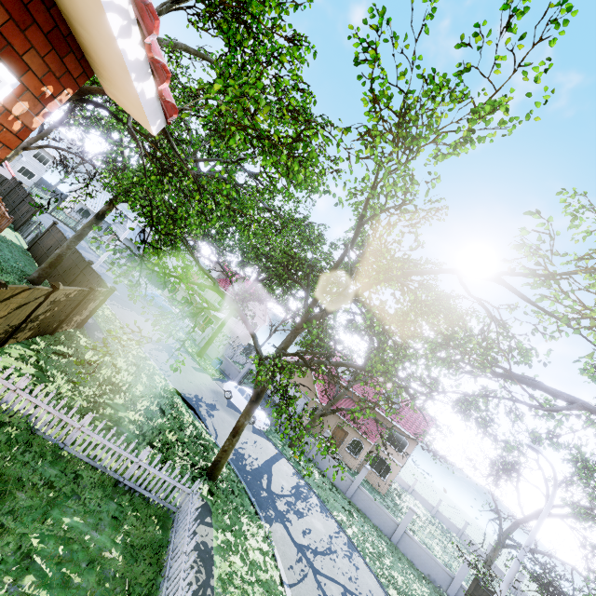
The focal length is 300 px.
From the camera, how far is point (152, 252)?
788 cm

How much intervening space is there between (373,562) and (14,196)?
118 ft

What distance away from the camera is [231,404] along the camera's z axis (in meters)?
21.8

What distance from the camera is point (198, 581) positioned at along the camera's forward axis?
7.14 metres

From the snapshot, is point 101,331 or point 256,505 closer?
point 256,505

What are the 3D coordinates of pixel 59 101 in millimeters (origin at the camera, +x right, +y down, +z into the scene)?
(-2273, -1866, 2836)

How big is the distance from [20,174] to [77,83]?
57.7 m

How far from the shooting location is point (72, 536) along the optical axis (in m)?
5.91

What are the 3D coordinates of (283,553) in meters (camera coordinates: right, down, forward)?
(-0.52, 9.12, 10.63)

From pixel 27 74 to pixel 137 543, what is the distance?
8729mm

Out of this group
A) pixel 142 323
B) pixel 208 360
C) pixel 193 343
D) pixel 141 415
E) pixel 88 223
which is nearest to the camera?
pixel 141 415

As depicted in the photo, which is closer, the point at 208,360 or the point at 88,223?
the point at 88,223

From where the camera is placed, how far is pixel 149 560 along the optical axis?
21.9 feet

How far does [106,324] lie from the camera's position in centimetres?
1817

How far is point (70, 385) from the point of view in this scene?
9.98 meters

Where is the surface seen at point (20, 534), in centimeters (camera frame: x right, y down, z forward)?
(-490, 416, 525)

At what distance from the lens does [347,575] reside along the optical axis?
12258mm

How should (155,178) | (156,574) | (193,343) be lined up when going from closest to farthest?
(156,574), (155,178), (193,343)

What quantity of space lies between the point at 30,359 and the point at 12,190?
24.6 meters

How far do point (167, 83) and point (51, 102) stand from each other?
110 centimetres

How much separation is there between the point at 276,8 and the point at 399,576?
935 inches

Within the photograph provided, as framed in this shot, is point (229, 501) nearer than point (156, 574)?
No

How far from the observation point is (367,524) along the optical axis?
1945cm
